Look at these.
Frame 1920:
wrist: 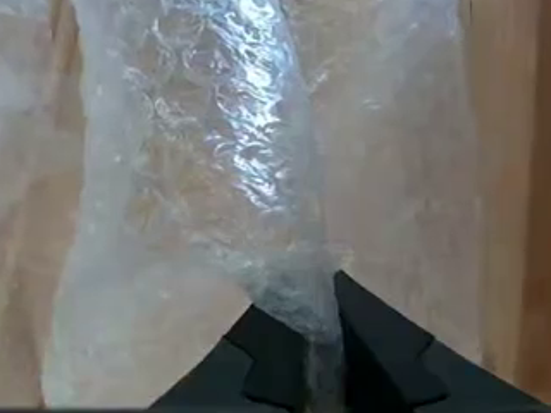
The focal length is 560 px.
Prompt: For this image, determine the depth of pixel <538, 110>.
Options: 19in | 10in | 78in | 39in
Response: 10in

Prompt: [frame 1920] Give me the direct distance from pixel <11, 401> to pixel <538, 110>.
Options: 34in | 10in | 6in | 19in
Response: 10in

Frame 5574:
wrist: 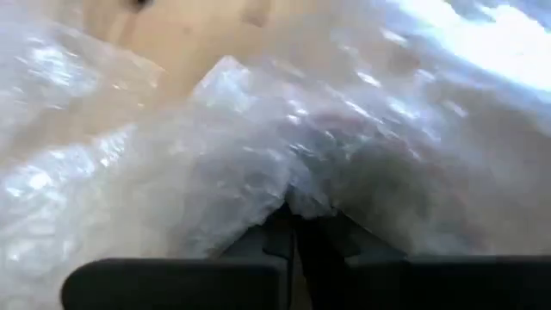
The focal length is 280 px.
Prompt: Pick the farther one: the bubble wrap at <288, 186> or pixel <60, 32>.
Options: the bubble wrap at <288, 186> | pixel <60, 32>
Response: pixel <60, 32>

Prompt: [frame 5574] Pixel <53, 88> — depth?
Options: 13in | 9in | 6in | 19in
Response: 6in

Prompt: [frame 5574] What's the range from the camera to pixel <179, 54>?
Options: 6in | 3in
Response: 6in

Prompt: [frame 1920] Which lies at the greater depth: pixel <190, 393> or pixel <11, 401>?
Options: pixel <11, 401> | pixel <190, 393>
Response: pixel <11, 401>

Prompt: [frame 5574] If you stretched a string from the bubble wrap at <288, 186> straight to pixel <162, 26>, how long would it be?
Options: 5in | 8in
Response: 5in

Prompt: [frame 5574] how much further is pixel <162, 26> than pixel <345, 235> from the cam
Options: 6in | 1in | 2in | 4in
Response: 4in

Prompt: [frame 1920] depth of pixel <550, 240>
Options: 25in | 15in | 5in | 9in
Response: 9in

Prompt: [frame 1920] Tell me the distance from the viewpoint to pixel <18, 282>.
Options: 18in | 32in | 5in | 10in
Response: 10in

